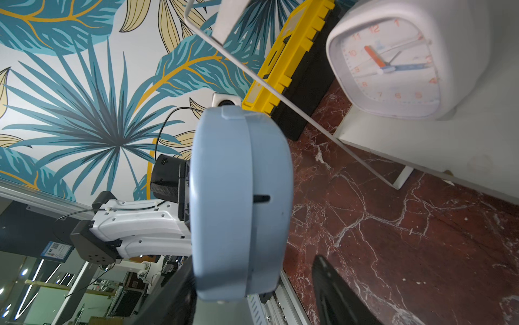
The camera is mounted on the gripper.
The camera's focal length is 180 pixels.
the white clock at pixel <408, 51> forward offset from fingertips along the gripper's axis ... 3.2 in
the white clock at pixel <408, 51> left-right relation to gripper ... right
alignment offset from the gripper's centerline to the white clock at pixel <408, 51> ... right 4.1 in; up 3.7 in
